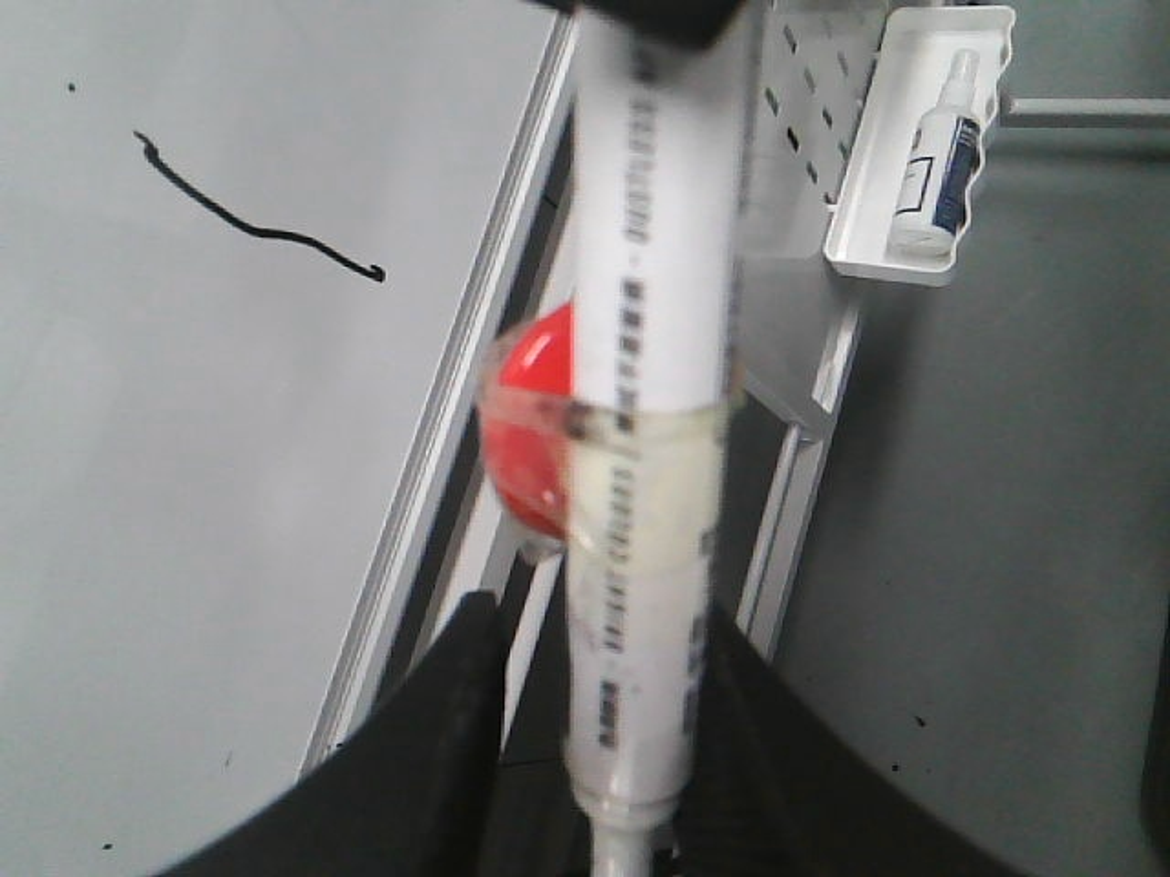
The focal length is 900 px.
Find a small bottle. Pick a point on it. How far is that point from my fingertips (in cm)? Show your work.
Where the fingertips would meet: pixel (583, 658), depth ≈ 11.6 cm
Small bottle: pixel (944, 154), depth ≈ 58.2 cm
Ahead = object depth - fingertip depth = 58.2 - 11.6 = 46.6 cm
Right of the fingertips ≈ 23.0 cm
Down from the fingertips ≈ -19.2 cm
Distance = √(ahead² + right² + down²) = √(46.6² + 23.0² + (-19.2)²) = 55.4 cm
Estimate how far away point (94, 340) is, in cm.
21.0
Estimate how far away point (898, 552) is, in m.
0.99
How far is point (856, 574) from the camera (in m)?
1.01
